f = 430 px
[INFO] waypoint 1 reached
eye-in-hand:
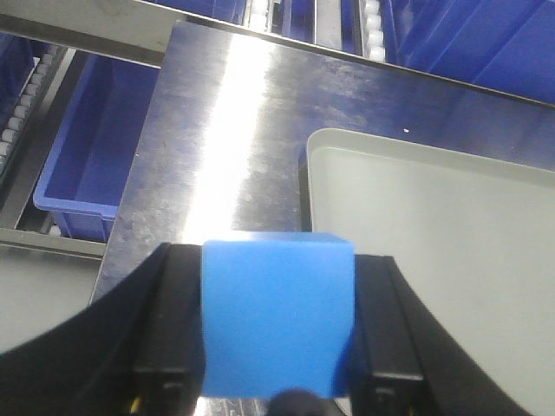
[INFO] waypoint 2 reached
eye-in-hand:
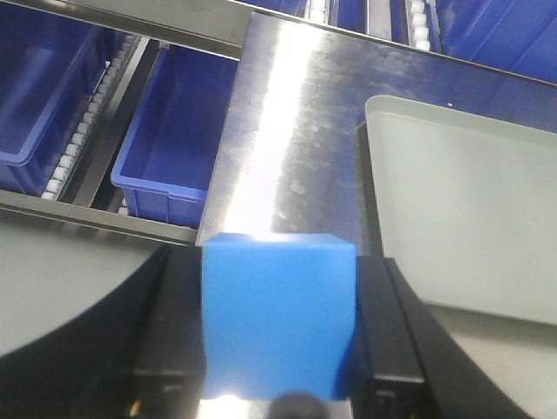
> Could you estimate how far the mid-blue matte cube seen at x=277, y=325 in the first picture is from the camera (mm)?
96 mm
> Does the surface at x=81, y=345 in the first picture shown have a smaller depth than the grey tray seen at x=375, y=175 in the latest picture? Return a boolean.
True
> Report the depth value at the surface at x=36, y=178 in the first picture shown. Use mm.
974 mm
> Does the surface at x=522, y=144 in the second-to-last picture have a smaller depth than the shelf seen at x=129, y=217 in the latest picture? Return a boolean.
True
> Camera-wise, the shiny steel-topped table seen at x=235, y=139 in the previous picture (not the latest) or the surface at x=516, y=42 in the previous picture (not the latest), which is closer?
The shiny steel-topped table seen at x=235, y=139 in the previous picture (not the latest)
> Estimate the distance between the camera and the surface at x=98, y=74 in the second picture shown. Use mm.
1180 mm
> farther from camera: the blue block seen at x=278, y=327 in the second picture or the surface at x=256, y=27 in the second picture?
The surface at x=256, y=27 in the second picture
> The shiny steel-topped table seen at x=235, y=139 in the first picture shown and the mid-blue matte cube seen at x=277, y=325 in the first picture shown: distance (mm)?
294 mm
